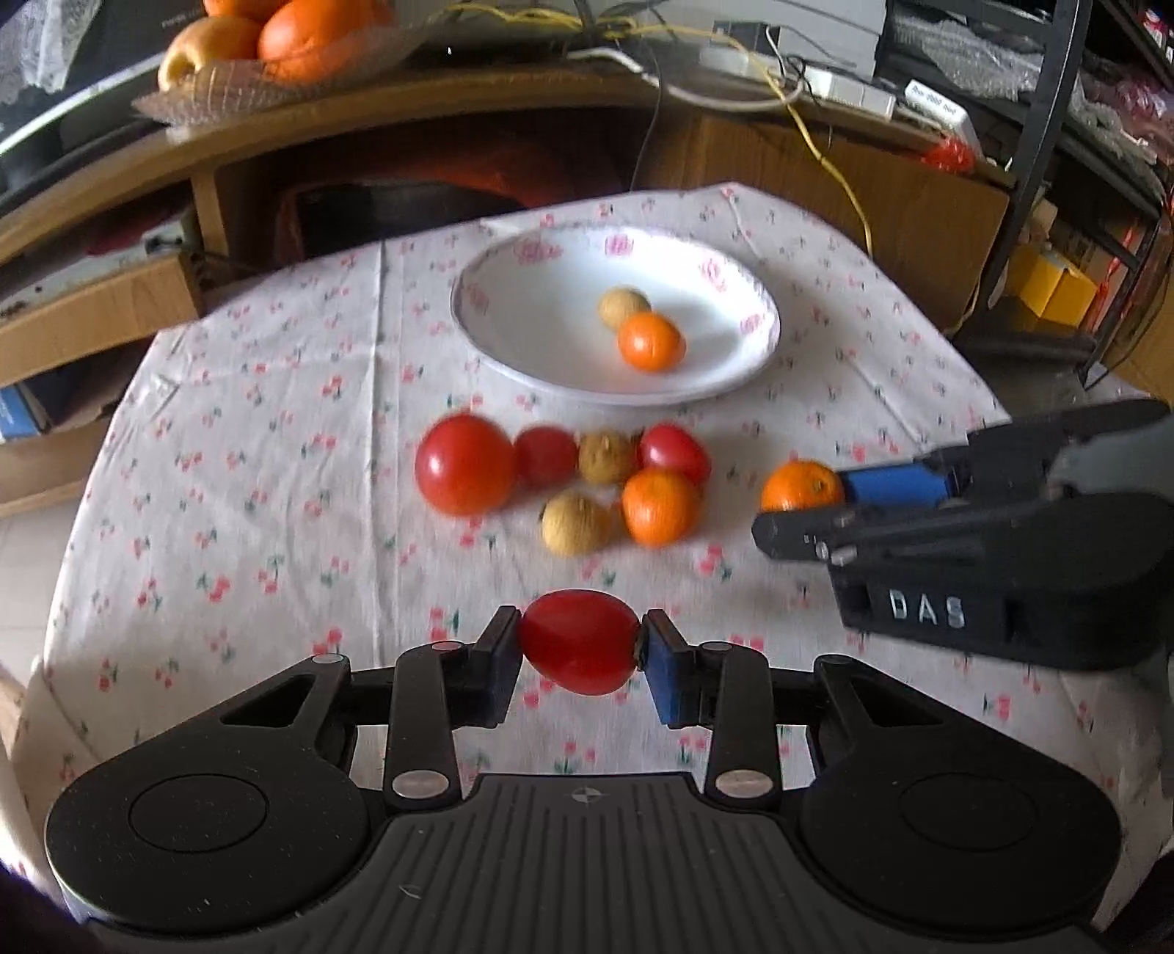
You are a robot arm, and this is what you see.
Q: If the plate at <523, 299> were pushed to the small orange at <658, 501>, would it move closer to the viewer or farther from the viewer? Answer in JSON.
A: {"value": "closer"}
Q: Check this for me: is the small orange at <658, 501> wider than 8 cm? Answer in JSON.
A: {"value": false}
Q: Is the small brownish-yellow fruit at <605, 452> narrow enough for a 1 cm grip? Answer in JSON.
A: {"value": false}
Q: To move the small brownish-yellow fruit at <605, 452> onto the spot where the plate at <523, 299> is, which way and how far in camera left/right, up/down and forward/back? Answer in cm. Positive means right and down and forward. Answer in JSON.
A: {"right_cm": -4.6, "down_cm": -10.1, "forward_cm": 8.5}
Q: Image-space vertical direction needed to move the small orange at <658, 501> onto the plate at <523, 299>: up or down? Answer in JSON.
A: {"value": "up"}
